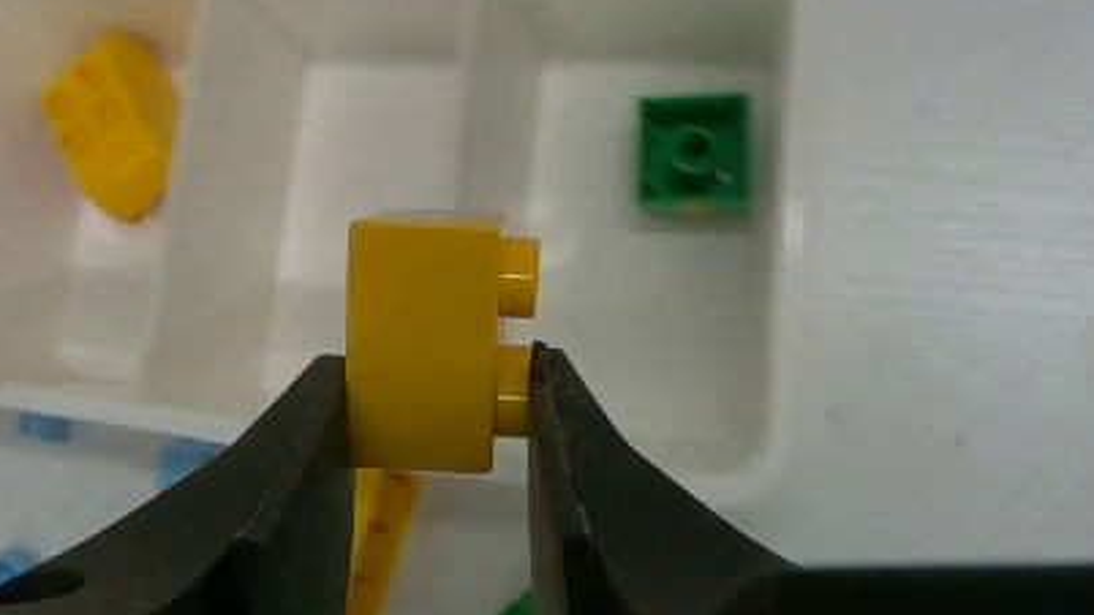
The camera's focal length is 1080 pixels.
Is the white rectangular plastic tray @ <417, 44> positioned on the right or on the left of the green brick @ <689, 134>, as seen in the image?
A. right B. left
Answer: B
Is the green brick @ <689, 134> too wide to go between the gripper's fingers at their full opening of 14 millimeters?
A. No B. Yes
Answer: B
